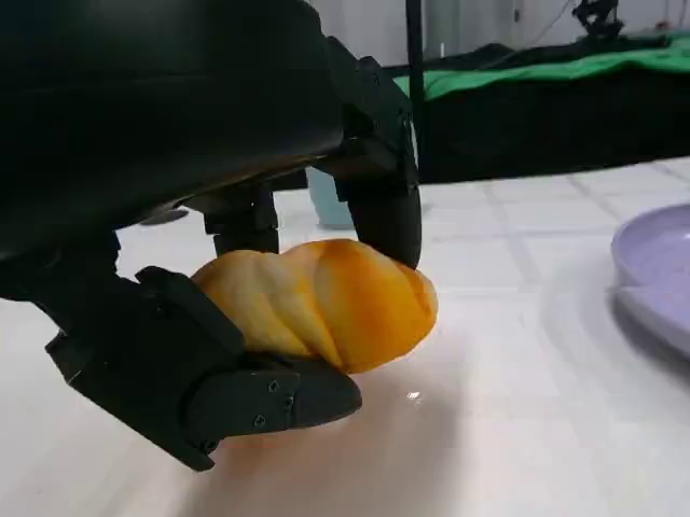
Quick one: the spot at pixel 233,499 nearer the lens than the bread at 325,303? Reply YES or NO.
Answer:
NO
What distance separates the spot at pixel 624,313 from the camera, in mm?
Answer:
It's roughly 225 millimeters from the lens.
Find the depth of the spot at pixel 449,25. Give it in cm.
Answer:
About 170 centimeters from the camera.
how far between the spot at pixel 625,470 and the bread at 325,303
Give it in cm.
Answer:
Straight line: 12 centimeters.
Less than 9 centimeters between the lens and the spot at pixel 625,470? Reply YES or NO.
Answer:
NO
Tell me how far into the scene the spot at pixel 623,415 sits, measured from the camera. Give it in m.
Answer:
Roughly 0.16 meters from the viewpoint.
